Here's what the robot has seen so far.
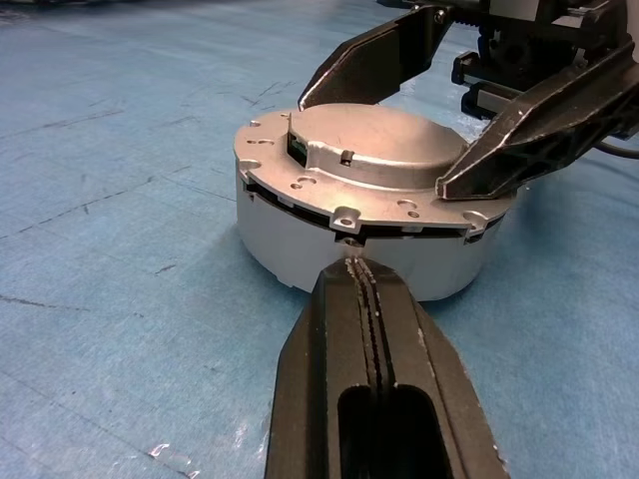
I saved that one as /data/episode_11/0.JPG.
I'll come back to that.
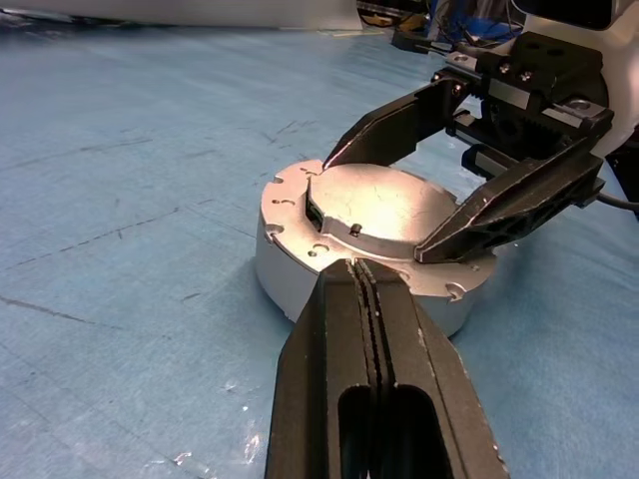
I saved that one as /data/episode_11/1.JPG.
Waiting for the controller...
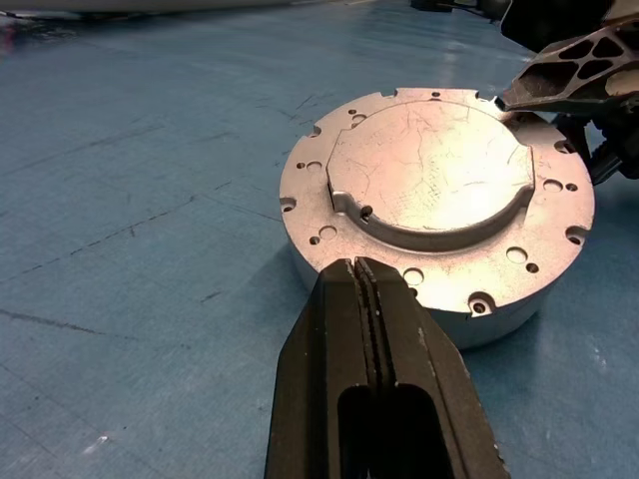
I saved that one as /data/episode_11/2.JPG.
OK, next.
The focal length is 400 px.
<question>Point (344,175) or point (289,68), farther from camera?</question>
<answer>Point (289,68), I'd say.</answer>
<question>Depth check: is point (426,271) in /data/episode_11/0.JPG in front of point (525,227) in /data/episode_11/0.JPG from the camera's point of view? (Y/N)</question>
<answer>Y.</answer>
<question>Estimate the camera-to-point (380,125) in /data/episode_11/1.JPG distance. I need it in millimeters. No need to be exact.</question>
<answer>About 169 millimeters from the camera.</answer>
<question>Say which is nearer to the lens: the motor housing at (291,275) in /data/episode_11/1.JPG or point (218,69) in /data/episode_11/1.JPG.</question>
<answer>The motor housing at (291,275) in /data/episode_11/1.JPG is nearer.</answer>
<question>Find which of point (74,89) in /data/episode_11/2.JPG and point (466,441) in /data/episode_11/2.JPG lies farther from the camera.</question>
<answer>Point (74,89) in /data/episode_11/2.JPG is further away.</answer>
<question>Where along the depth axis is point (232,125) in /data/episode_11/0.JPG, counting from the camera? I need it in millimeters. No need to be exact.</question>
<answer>It's 248 millimeters away.</answer>
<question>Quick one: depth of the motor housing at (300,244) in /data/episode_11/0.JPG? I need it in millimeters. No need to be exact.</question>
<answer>Roughly 112 millimeters from the viewpoint.</answer>
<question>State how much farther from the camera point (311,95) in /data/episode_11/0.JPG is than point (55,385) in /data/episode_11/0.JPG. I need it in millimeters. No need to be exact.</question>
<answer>Point (311,95) in /data/episode_11/0.JPG is farther by 45 millimeters.</answer>
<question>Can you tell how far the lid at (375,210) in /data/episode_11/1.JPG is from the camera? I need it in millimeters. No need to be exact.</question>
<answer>Somewhere near 146 millimeters.</answer>
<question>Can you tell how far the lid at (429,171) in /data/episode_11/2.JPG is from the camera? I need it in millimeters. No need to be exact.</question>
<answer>Maybe 123 millimeters.</answer>
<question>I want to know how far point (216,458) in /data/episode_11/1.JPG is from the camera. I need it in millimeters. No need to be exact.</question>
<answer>Maybe 106 millimeters.</answer>
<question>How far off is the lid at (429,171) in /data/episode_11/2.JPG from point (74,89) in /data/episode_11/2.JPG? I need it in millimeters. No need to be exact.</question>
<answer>314 millimeters or so.</answer>
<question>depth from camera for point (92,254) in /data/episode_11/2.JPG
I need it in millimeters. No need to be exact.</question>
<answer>It's 149 millimeters away.</answer>
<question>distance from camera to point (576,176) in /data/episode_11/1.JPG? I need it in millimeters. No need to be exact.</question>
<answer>Estimated at 134 millimeters.</answer>
